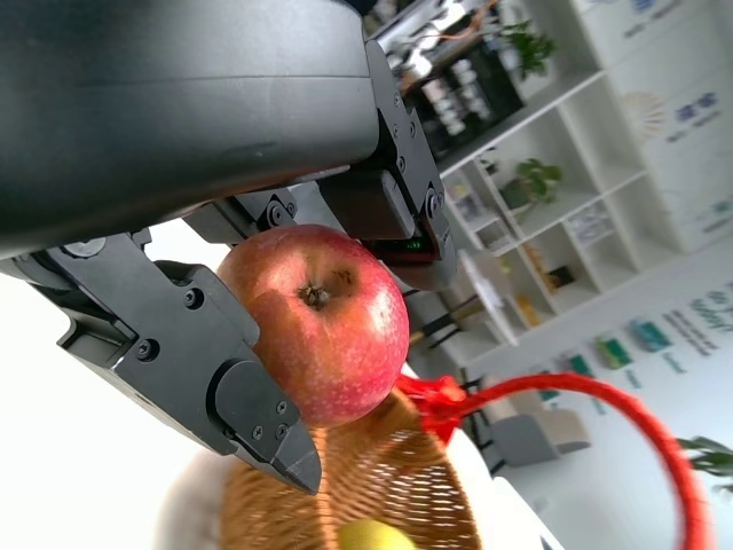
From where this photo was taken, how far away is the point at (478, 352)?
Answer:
370 cm
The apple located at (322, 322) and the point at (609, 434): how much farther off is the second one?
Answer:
261 cm
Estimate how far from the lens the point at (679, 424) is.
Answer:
255 cm
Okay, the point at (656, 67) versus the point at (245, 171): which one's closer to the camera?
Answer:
the point at (245, 171)
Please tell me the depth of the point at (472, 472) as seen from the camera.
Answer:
60 cm
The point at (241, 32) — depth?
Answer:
7 cm
